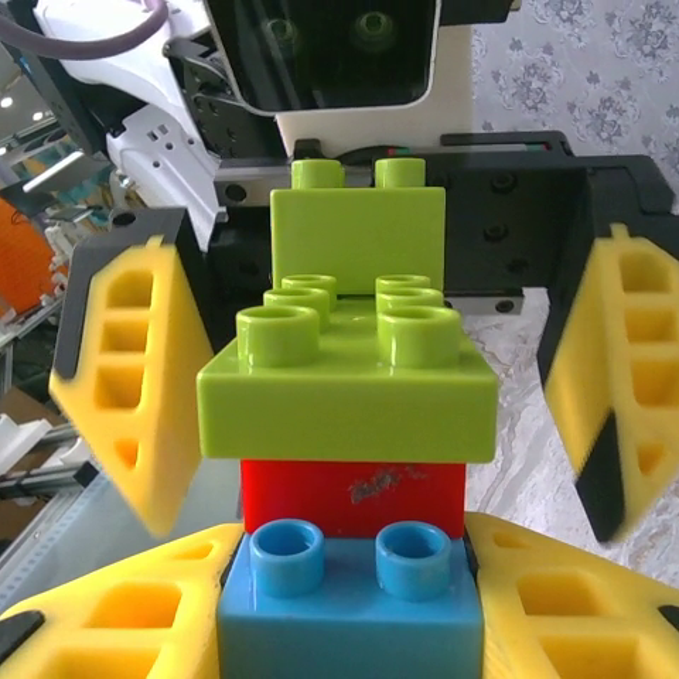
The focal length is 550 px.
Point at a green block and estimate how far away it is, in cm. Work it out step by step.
Location: (347, 234)
Opposite edges: (272, 228), (443, 225)
Size in pixels = sqrt((443 - 272)^2 + (228 - 225)^2) = 171 px
True size: about 3.1 cm
Distance from the camera = focal length * true size / size in pixels = 550 * 3.1 / 171 = 10.0 cm
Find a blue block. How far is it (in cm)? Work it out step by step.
Location: (337, 625)
Opposite edges: (221, 599), (478, 599)
Size in pixels = 478 - 221 = 257 px
True size: about 3.1 cm
Distance from the camera = focal length * true size / size in pixels = 550 * 3.1 / 257 = 6.6 cm
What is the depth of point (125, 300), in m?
0.132
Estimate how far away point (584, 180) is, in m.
0.133
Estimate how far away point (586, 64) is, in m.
0.557
